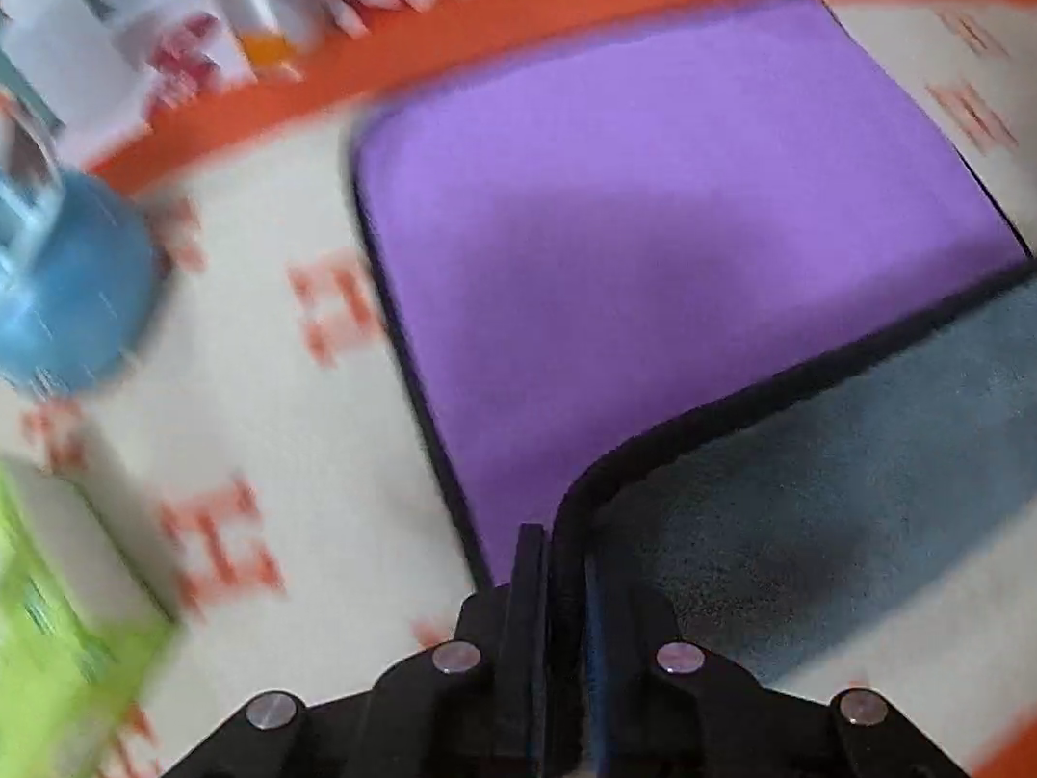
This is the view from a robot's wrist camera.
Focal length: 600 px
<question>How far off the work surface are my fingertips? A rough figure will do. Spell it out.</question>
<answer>six centimetres</answer>
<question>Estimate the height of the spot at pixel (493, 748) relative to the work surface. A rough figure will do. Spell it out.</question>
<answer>twelve centimetres</answer>
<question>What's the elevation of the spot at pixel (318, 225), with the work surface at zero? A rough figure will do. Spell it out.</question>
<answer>zero centimetres</answer>
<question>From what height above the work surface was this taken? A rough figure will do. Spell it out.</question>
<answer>twenty centimetres</answer>
